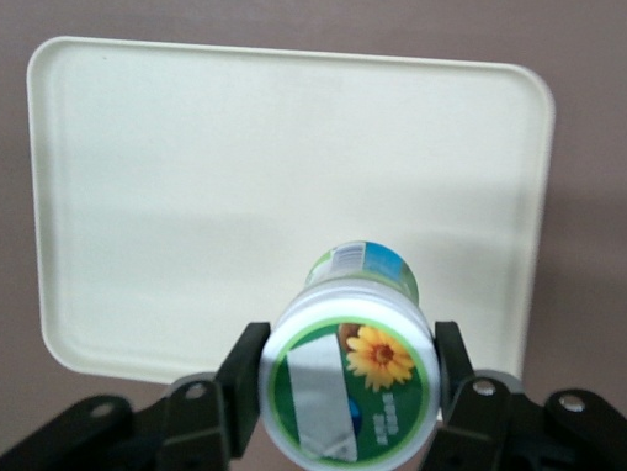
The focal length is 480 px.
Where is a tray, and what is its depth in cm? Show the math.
Location: (201, 169)
Endpoints: (35, 204), (538, 235)
Apparent size = √((538 − 35)² + (235 − 204)²) = 504 px
True size ≈ 39.2 cm
Depth = focal length × true size / apparent size = 480 × 39.2 / 504 = 37.3 cm
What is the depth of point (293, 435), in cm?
13.1
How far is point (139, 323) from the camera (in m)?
0.386
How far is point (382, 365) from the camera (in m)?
0.130
